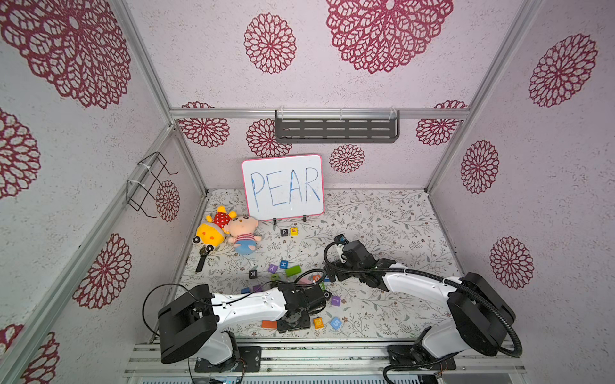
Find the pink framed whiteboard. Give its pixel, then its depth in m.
(284, 187), 1.062 m
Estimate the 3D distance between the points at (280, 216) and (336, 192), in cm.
33.2
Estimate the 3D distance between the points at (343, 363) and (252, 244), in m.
0.529
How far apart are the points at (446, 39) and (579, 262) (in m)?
0.746
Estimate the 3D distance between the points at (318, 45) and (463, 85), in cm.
56.1
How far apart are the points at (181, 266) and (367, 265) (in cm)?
77.5
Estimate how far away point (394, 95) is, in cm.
91.6
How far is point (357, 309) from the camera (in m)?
0.861
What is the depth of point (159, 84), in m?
0.862
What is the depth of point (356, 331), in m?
0.810
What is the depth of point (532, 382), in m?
0.722
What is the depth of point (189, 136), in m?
1.041
